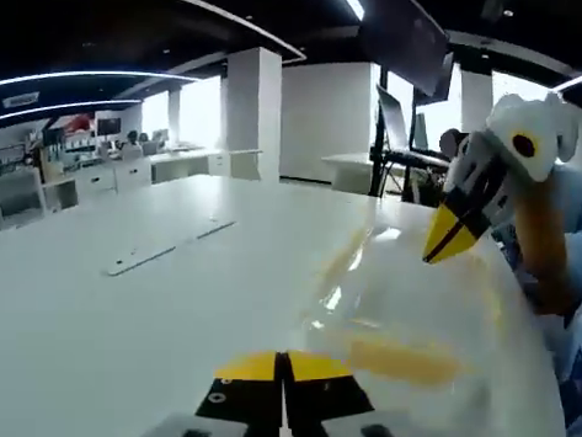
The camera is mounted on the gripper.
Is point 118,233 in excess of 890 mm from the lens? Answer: no
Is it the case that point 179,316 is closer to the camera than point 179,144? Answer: yes
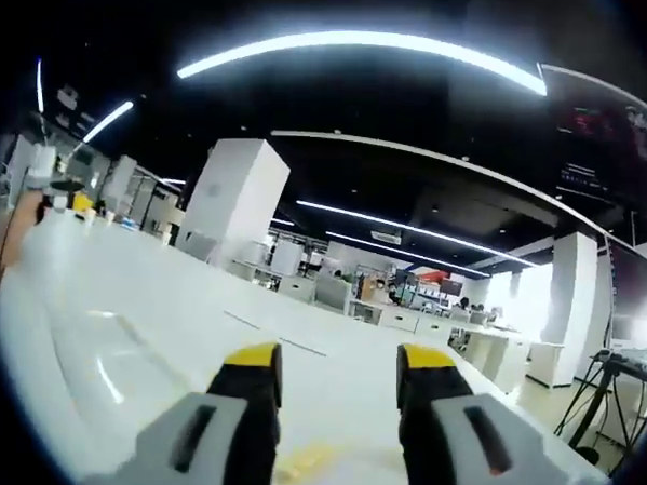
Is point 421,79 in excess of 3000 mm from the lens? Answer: no
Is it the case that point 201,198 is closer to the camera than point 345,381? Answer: no
